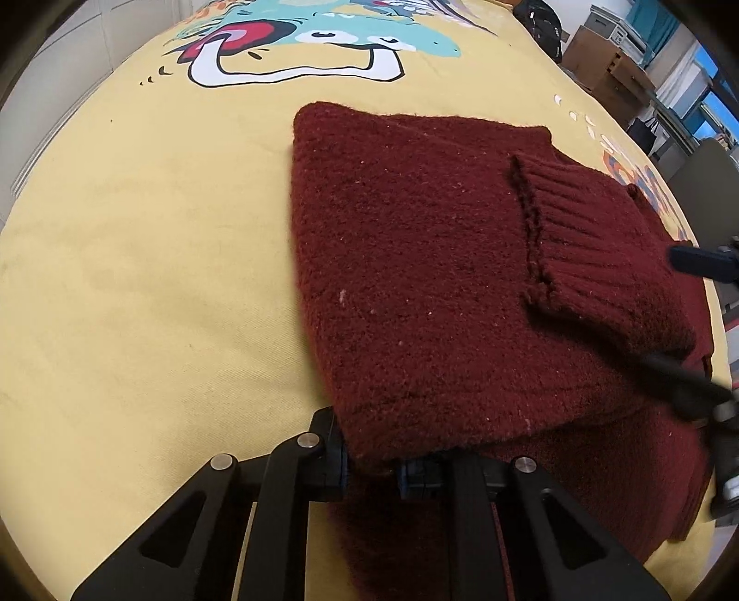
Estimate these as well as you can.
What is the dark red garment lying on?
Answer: A yellow printed cloth
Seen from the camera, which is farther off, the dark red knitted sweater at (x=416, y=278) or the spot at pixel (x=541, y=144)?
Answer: The spot at pixel (x=541, y=144).
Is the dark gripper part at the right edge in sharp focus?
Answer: No, the dark gripper part at the right edge looks blurry.
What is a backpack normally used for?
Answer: Carrying belongings
